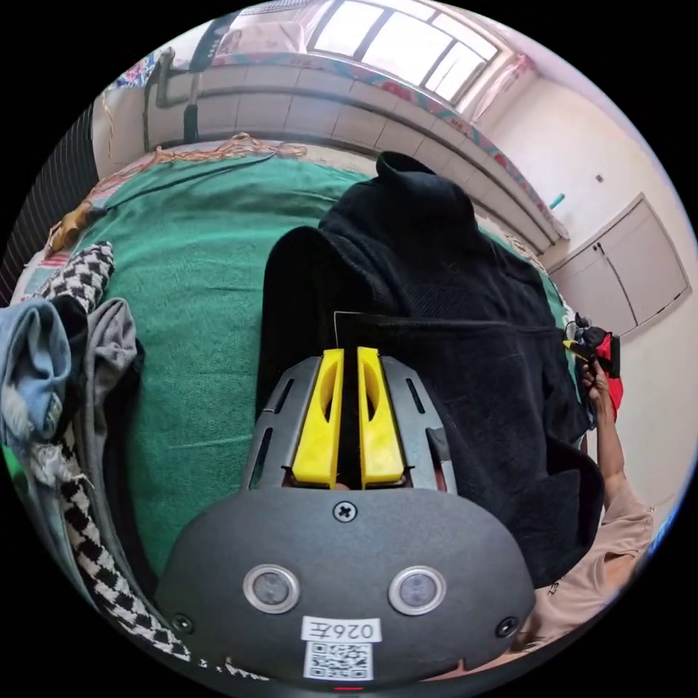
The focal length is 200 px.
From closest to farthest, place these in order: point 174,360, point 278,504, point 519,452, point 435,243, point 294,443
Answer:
point 278,504 < point 294,443 < point 174,360 < point 519,452 < point 435,243

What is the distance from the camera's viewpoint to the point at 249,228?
0.718 feet

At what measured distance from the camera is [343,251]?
0.178 m

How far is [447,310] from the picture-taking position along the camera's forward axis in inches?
9.61

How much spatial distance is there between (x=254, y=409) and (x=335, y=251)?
0.154 meters

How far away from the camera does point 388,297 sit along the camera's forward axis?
20.1 centimetres

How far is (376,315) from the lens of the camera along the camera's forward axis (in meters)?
0.192

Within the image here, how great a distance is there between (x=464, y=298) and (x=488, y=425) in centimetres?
18.1

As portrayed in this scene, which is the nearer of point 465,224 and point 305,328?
point 305,328

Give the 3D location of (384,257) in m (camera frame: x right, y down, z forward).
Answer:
(0.038, -0.112, 0.219)

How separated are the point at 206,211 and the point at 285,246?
188 mm

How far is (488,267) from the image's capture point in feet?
1.166

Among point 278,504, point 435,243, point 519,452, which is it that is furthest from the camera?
point 435,243

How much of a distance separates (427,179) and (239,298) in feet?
1.108

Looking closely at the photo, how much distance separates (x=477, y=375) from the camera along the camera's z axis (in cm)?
22.1

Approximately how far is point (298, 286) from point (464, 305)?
0.746 feet

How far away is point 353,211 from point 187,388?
28.1 cm

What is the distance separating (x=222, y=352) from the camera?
161mm

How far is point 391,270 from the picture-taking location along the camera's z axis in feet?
0.708

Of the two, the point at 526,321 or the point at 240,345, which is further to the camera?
the point at 526,321

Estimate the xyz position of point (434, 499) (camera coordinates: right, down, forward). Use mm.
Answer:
(24, 42, 48)

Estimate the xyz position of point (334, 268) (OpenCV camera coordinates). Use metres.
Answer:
(-0.016, -0.080, 0.179)

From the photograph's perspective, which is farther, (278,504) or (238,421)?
(238,421)
